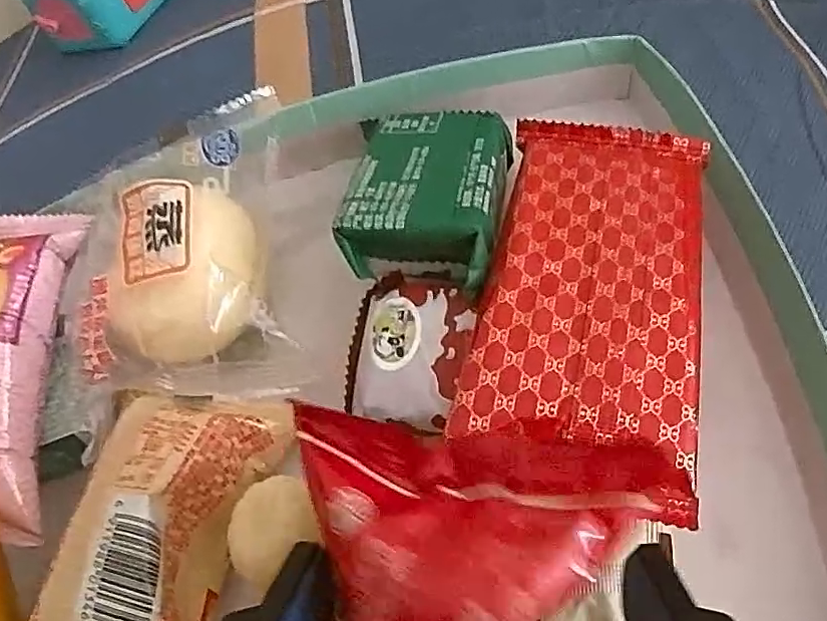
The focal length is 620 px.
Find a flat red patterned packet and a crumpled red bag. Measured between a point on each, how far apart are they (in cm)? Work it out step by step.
Flat red patterned packet: pixel (586, 297), depth ≈ 15.0 cm
Crumpled red bag: pixel (471, 588), depth ≈ 10.6 cm
Gap across the image ≈ 6.4 cm
Depth gap = 15.0 - 10.6 = 4.4 cm
Distance = √(gap across the image² + depth gap²) = √(6.4² + 4.4²) = 7.8 cm
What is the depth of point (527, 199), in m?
0.165
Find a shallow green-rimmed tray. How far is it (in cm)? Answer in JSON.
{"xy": [792, 307], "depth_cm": 15.6}
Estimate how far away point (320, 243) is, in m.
0.206
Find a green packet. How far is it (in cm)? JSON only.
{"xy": [426, 192], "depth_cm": 16.2}
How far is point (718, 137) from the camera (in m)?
0.171
